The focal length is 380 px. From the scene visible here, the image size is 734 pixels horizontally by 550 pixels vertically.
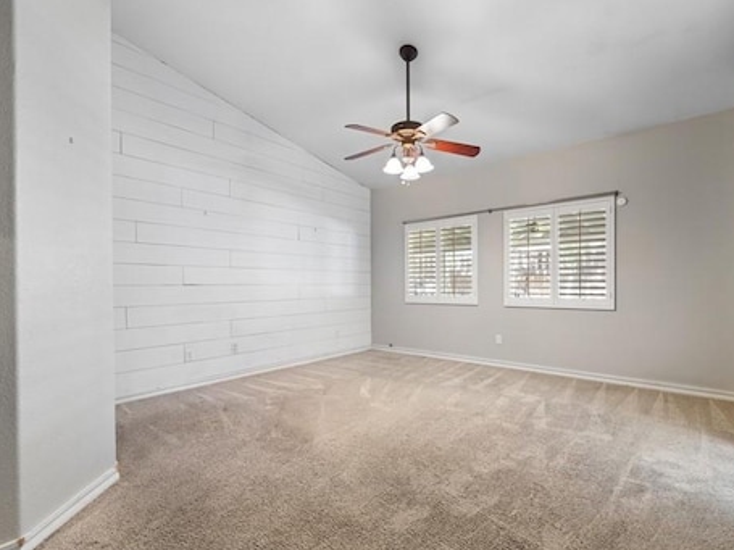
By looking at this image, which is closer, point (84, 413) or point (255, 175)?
point (84, 413)

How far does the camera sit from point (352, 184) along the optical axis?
642 cm

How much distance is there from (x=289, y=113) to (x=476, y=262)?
311cm

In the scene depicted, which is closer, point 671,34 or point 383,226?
point 671,34

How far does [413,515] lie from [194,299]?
3483 mm

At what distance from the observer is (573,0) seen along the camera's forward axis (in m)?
2.54

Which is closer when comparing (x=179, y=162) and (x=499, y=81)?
(x=499, y=81)

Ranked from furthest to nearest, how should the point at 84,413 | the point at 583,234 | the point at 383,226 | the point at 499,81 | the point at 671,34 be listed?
the point at 383,226 > the point at 583,234 > the point at 499,81 > the point at 671,34 > the point at 84,413

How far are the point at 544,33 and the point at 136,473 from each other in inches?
162

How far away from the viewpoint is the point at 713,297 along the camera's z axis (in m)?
3.46

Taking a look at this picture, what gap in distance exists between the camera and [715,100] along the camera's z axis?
3.33m

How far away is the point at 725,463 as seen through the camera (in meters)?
2.17

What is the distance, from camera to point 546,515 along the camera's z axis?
5.70 ft

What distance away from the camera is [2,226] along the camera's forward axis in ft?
5.46

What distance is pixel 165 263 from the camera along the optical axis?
4190mm

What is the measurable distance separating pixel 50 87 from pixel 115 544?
2083 millimetres

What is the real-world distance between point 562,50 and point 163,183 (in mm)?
3941

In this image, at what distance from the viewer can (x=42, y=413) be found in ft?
5.91

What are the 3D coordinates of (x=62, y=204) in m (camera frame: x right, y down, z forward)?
(-1.45, -0.34, 1.99)

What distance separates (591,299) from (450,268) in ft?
6.51

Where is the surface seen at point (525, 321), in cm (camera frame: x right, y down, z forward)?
(209, 62, 480)

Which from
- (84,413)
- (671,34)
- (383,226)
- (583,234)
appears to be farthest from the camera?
(383,226)

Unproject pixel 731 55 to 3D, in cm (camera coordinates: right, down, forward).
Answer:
(285, -170, 280)
